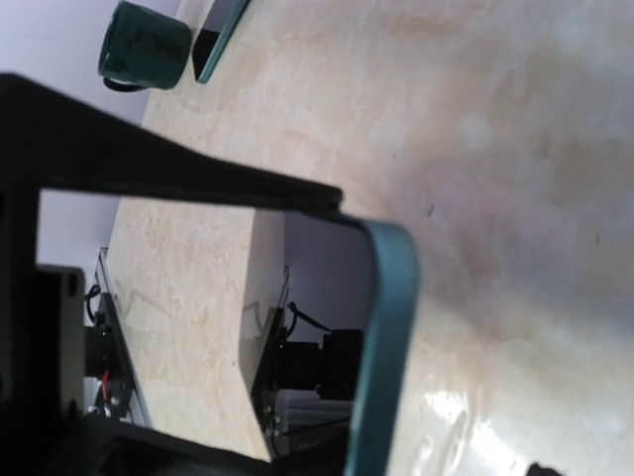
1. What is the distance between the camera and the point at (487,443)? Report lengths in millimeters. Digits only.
163
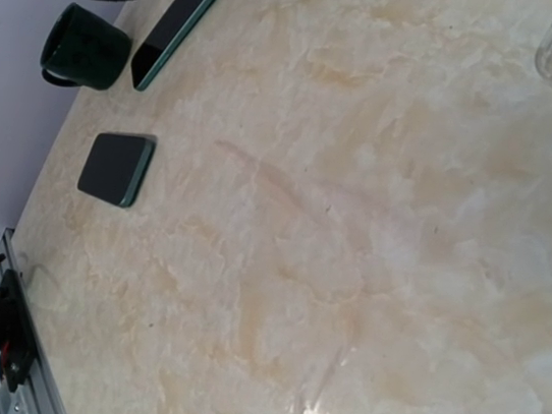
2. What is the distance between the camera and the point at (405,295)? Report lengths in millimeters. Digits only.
249
